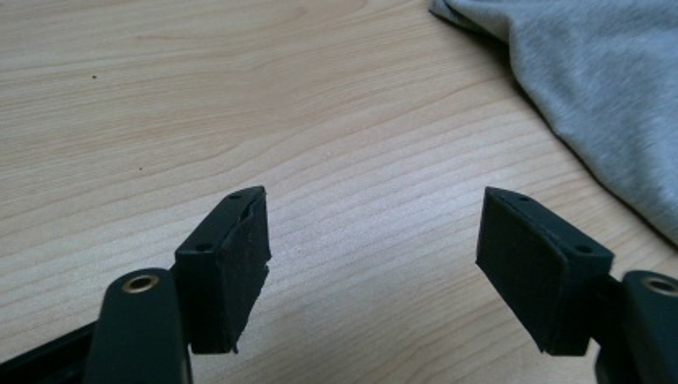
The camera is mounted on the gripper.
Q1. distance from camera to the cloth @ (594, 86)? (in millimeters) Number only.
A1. 169

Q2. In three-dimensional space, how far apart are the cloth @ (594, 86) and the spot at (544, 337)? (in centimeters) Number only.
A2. 15.0

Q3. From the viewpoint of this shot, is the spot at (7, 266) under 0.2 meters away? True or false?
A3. True.

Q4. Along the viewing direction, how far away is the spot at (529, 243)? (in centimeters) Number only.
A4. 7.7

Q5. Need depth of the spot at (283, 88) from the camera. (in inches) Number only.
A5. 7.2

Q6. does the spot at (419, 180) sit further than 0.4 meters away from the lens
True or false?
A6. False.

